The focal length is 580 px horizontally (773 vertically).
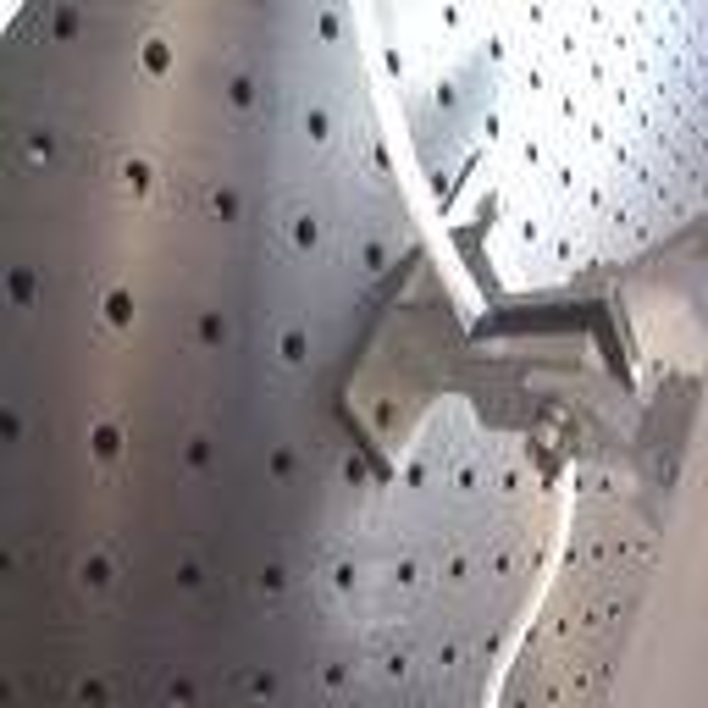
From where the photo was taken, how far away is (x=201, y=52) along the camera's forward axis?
5.62 inches

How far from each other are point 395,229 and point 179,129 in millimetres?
72

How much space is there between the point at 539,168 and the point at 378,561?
0.442ft

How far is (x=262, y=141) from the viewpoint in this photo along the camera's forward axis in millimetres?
154

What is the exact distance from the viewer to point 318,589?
16.7 cm

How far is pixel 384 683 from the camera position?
183mm

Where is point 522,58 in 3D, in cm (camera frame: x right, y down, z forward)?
(6.7, -9.3, 22.0)

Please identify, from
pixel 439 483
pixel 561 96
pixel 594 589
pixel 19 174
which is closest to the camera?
pixel 19 174

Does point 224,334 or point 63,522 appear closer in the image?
point 63,522

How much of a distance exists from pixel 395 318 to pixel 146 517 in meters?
0.09

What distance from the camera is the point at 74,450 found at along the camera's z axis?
127mm

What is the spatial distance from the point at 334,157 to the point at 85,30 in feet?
0.25

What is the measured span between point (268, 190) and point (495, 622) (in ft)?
0.49

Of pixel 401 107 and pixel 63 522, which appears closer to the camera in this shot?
pixel 63 522

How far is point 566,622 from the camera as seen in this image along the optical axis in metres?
0.25

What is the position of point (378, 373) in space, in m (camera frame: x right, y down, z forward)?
(0.006, 0.003, 0.175)

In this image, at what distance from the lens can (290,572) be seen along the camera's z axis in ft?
0.53

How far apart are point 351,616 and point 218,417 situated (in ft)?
0.21

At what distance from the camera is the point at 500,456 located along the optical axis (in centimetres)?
21.4

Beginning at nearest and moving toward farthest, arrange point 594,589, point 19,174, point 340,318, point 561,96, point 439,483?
point 19,174
point 340,318
point 439,483
point 561,96
point 594,589

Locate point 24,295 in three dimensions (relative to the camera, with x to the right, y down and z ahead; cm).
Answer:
(-8.6, -1.2, 13.2)

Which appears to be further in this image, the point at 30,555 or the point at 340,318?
the point at 340,318

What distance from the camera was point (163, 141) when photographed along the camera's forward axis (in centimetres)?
13.8
